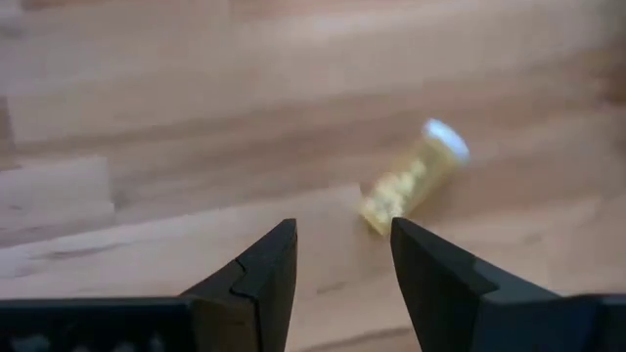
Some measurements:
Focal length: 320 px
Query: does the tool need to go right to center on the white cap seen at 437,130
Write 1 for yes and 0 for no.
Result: 1
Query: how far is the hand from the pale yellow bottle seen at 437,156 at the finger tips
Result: approximately 0.103 metres
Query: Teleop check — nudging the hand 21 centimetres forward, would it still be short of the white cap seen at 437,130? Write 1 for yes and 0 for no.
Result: 0
